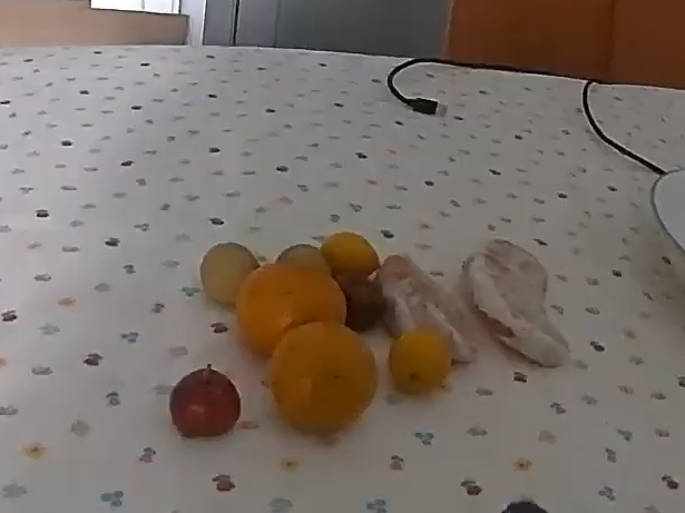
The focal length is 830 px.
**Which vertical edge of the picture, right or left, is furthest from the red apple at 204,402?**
right

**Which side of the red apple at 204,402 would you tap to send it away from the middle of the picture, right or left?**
right

